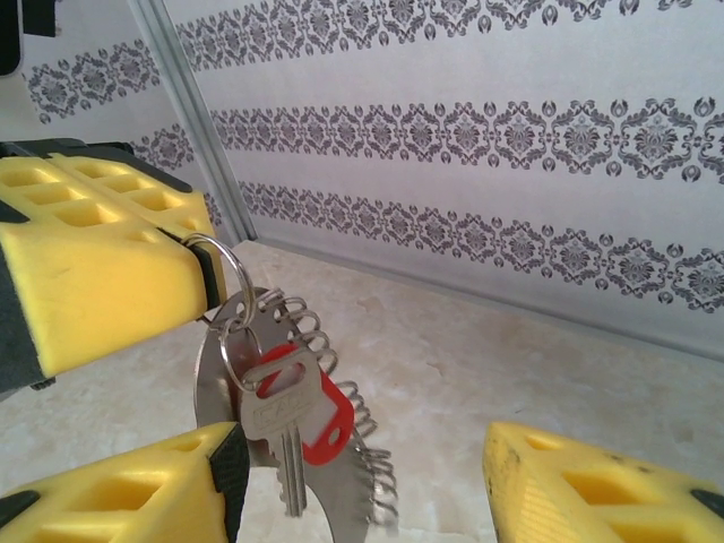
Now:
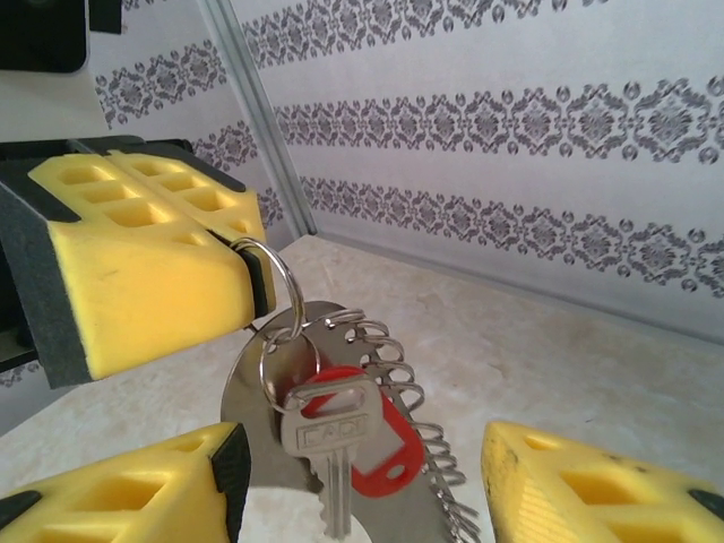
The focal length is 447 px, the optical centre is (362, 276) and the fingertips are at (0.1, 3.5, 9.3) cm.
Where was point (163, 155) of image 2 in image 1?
[106, 158]
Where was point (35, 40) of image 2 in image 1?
out of view
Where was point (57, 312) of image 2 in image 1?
[4, 313]
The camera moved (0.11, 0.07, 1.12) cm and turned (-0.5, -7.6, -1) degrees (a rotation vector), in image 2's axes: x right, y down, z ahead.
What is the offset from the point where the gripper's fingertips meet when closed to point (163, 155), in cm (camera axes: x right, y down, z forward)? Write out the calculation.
Match in image 1: (106, 158)
Lens distortion: too large to triangulate
Estimated depth ~ 12.8 cm
Right of the camera = (x - centre x) * depth / focal length = (163 - 362) * 12.8 / 447 = -5.7 cm
Down from the camera = (y - centre y) * depth / focal length = (155 - 276) * 12.8 / 447 = -3.5 cm
Offset = (right, down, depth) - fingertips = (-5.7, -3.5, 12.8) - (0.1, 3.5, 9.3) = (-5.8, -7.0, 3.5) cm
Is that point where the fingertips would close? no
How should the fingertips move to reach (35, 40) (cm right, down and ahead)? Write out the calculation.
Match in image 1: out of view, so can't triangulate
Estimated depth ~ 12.2 cm
Right of the camera = (x - centre x) * depth / focal length = (35 - 362) * 12.2 / 447 = -8.9 cm
Down from the camera = (y - centre y) * depth / focal length = (40 - 276) * 12.2 / 447 = -6.4 cm
Offset = (right, down, depth) - fingertips = (-8.9, -6.4, 12.2) - (0.1, 3.5, 9.3) = (-9.0, -9.9, 2.9) cm
Is that point where the fingertips would close? no
